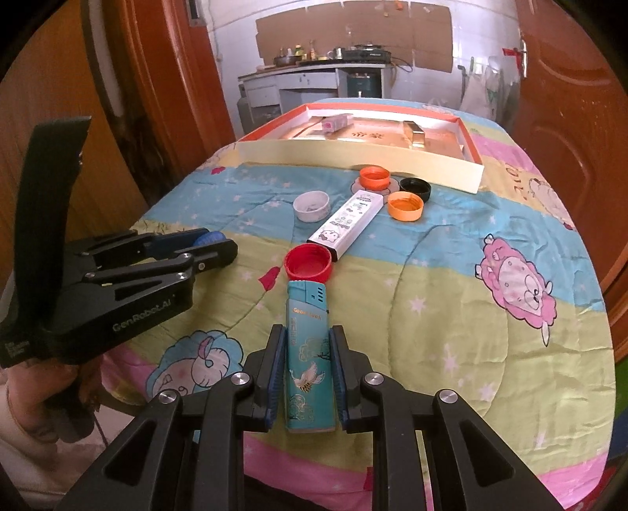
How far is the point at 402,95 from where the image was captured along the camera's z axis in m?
1.52

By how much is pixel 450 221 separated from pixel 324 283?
12.2 cm

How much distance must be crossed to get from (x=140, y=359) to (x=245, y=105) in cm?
245.7

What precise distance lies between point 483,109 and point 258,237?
1.52m

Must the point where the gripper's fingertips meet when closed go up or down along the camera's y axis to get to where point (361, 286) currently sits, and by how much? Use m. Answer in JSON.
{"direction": "up", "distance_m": 0.026}

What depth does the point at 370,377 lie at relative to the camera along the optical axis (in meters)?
0.08

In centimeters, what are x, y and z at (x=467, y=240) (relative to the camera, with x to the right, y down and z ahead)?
(12.4, -2.2, 16.0)

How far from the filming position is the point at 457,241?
6.36 inches

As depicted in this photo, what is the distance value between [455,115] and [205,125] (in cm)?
57.2

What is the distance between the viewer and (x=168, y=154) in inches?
11.40

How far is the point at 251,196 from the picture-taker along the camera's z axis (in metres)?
0.24

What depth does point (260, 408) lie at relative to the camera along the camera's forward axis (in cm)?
6.8

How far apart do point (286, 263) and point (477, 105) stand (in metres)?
1.55

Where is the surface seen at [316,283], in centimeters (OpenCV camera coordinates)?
(0.4, 0.8, 13.9)

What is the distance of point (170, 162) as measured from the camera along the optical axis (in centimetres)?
29.5

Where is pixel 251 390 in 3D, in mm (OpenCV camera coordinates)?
(-20, 42, 75)

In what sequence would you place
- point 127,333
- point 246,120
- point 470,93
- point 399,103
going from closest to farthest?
point 127,333
point 399,103
point 470,93
point 246,120

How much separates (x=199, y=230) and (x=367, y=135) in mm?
276

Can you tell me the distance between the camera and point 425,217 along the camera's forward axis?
182 mm

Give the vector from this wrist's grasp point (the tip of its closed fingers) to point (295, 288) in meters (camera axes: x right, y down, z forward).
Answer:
(-0.009, -0.026, 0.006)

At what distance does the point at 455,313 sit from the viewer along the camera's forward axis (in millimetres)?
125

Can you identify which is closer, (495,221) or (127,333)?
(127,333)

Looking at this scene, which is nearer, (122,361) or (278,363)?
(278,363)

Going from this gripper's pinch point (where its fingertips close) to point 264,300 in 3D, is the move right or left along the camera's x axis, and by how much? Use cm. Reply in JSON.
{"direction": "left", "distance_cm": 3.0}

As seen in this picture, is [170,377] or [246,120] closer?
[170,377]

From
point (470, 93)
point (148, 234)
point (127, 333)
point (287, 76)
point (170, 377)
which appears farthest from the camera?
point (287, 76)

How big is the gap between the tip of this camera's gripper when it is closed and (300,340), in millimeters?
13
